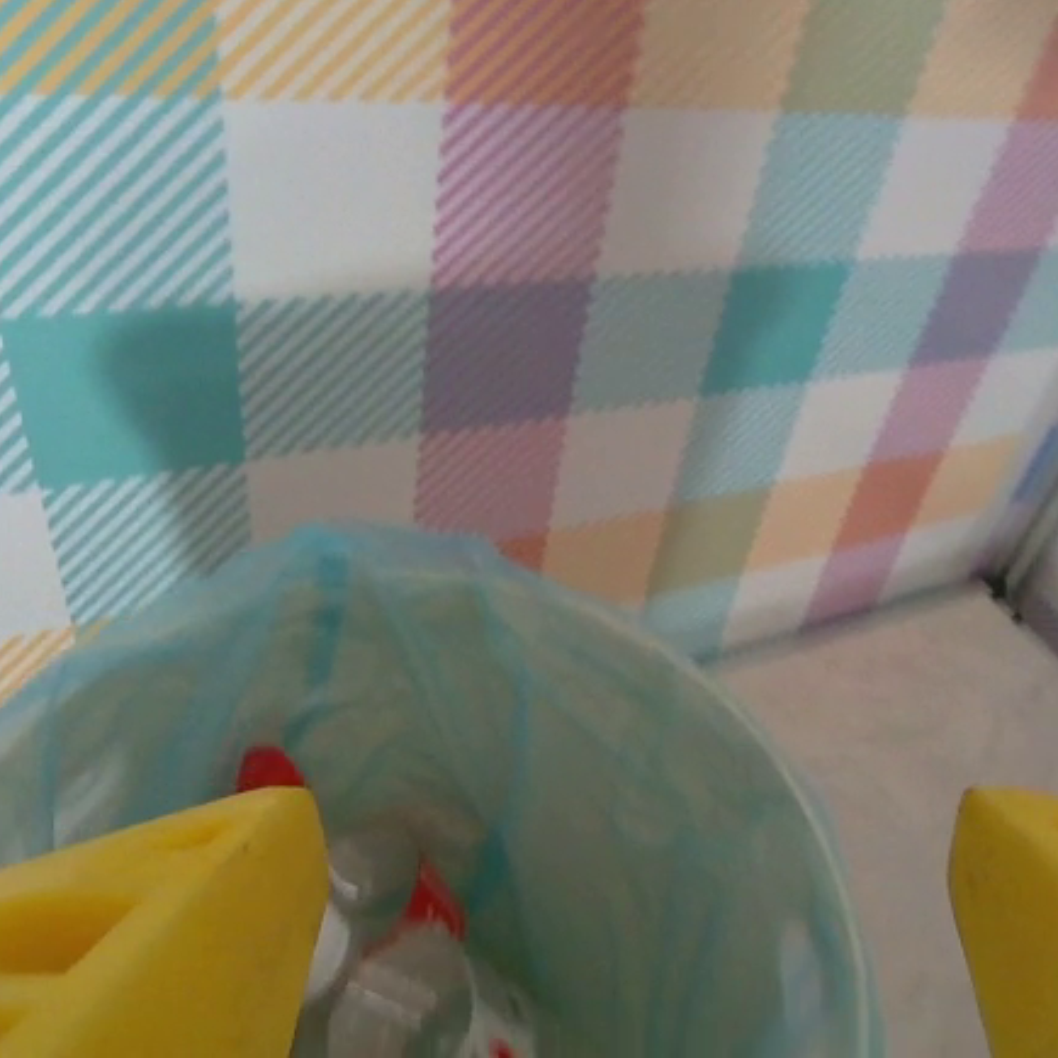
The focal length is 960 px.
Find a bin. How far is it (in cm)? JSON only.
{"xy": [640, 864], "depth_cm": 37.4}
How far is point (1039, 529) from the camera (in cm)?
89.2
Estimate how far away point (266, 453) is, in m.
0.47
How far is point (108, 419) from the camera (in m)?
0.41
